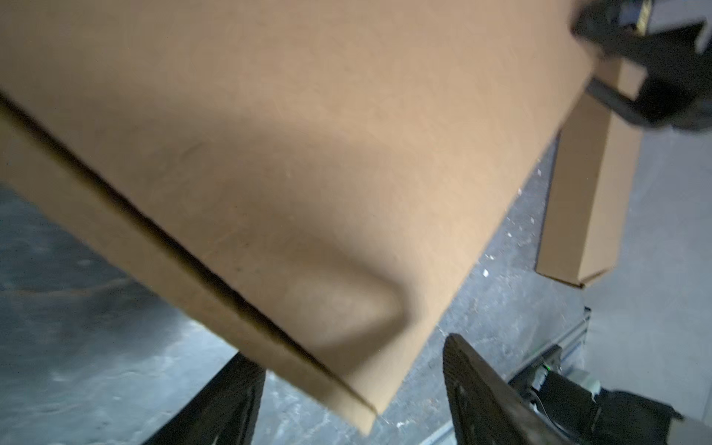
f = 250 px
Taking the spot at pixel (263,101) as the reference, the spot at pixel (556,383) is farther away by thirty-one centimetres.
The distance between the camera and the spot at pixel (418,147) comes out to ten centimetres.
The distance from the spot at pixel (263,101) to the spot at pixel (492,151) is eleven centimetres.
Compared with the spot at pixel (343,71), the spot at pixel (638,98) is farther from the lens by eleven centimetres.
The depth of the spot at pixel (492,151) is twelve centimetres.
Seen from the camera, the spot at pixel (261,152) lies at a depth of seven centimetres.
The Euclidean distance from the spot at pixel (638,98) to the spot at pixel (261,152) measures twenty-eight centimetres.
